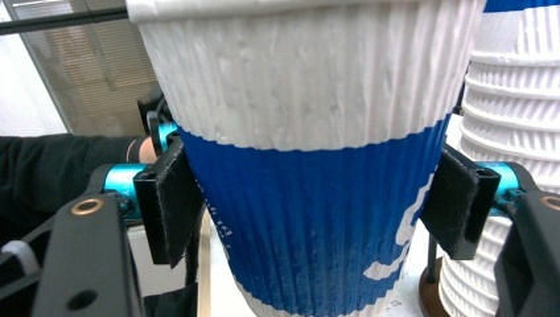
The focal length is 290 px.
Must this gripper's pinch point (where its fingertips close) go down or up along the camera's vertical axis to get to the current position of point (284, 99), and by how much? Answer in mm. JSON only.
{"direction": "up", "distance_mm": 17}

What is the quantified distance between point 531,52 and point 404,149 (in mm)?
121

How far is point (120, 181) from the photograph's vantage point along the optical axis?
0.082 m

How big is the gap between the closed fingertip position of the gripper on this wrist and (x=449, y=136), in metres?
0.525

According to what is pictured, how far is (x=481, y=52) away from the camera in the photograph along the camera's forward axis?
15.2cm

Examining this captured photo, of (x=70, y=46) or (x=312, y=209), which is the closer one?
(x=312, y=209)

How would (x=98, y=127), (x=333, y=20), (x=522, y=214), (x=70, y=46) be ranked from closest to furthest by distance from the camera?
(x=333, y=20) → (x=522, y=214) → (x=70, y=46) → (x=98, y=127)

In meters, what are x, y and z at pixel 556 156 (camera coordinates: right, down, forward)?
(0.132, -0.001, 0.136)

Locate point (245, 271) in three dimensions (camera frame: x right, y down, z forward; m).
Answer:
(-0.010, 0.034, 0.086)

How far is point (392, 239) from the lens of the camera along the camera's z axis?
0.075 metres

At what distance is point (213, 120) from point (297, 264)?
43 mm

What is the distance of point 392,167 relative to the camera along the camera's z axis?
0.201 ft

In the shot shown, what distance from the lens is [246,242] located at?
0.252 feet

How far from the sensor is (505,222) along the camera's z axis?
16.3 cm

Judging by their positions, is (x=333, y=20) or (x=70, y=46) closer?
(x=333, y=20)

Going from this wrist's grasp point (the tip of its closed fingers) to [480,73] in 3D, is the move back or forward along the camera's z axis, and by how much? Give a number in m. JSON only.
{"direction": "forward", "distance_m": 0.043}

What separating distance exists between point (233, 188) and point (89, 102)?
2.308m

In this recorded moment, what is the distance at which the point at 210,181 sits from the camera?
0.071 meters

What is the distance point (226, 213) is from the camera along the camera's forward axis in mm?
75

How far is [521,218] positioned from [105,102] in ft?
7.584

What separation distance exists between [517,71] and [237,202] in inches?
5.89

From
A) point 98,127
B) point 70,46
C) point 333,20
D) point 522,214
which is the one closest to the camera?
point 333,20

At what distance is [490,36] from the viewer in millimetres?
145

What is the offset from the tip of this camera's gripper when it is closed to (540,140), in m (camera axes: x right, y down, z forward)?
(0.117, -0.015, 0.025)

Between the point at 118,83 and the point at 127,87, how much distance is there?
0.197 ft

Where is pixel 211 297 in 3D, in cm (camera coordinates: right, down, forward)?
(-6.7, 13.8, 28.3)
